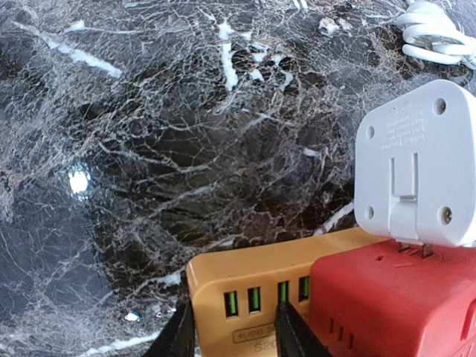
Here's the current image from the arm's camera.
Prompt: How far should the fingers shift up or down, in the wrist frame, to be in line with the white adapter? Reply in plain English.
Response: About 6.8 cm up.

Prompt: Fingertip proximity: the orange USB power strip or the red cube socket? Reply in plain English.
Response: The nearer one: the orange USB power strip.

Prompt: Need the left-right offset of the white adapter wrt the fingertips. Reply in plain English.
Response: Close to 6.3 cm to the right.

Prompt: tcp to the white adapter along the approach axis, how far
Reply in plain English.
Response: Approx. 1.0 cm.

